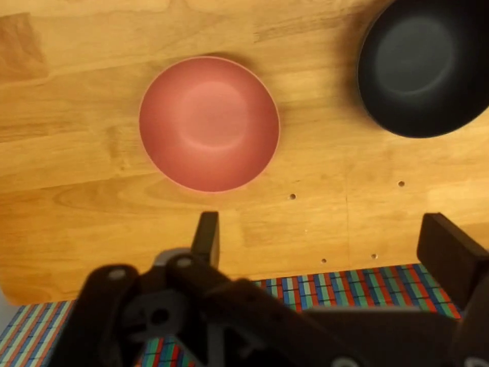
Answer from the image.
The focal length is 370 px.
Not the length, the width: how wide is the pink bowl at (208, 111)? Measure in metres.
0.181

